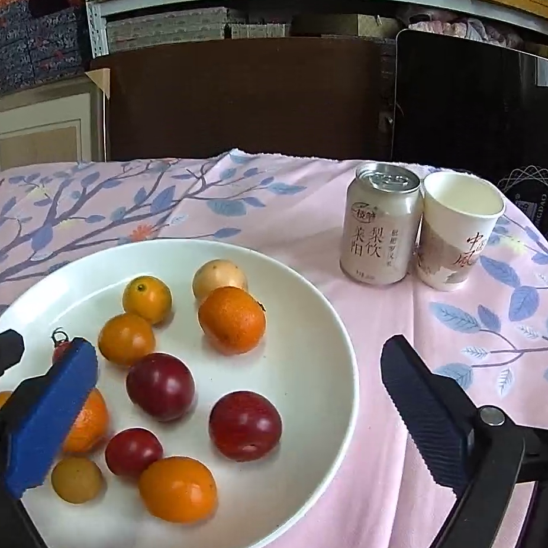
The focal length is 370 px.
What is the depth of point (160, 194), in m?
0.437
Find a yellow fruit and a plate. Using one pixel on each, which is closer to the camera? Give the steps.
Yellow fruit: at (216, 274), depth ~ 26.0 cm
Plate: at (302, 366), depth ~ 22.3 cm
Compare the depths: 22.3 < 26.0
Answer: plate
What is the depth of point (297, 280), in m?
0.260
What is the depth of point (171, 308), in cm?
26.5
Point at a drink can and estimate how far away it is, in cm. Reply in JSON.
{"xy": [384, 197], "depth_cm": 25.6}
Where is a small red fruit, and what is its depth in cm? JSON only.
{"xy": [245, 426], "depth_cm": 16.1}
